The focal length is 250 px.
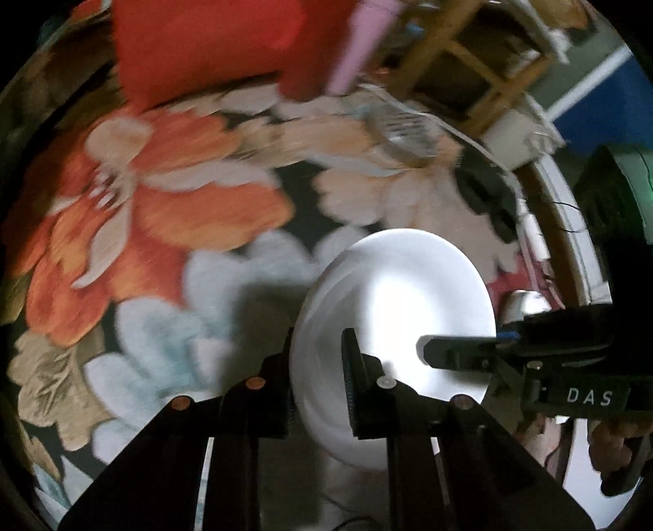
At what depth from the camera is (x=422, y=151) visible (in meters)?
0.337

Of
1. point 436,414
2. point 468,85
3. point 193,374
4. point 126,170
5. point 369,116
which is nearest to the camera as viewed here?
point 436,414

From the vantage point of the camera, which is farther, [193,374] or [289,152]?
[289,152]

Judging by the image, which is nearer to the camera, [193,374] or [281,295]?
[193,374]

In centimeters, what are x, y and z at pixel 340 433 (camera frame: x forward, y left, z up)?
(10.2, -0.7, -7.6)

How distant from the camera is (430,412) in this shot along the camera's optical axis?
66 mm

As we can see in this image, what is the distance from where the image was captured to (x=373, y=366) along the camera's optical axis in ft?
0.293

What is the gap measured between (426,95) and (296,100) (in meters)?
0.484

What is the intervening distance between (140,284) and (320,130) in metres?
0.297

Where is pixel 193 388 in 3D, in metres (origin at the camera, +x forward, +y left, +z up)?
(0.166, 0.105, -0.092)

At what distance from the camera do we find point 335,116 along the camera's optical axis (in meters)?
0.344

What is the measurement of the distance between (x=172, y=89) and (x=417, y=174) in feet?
1.278

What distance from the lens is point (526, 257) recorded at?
0.465 m

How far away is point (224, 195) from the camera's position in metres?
0.231

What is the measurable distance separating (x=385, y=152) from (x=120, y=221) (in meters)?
0.364

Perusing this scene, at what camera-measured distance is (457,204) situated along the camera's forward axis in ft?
1.276

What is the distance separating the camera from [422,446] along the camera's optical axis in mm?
50

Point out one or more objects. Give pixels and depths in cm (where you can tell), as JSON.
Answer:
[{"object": "floral cloth", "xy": [172, 213], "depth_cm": 20.3}, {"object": "red bag", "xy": [213, 45]}]
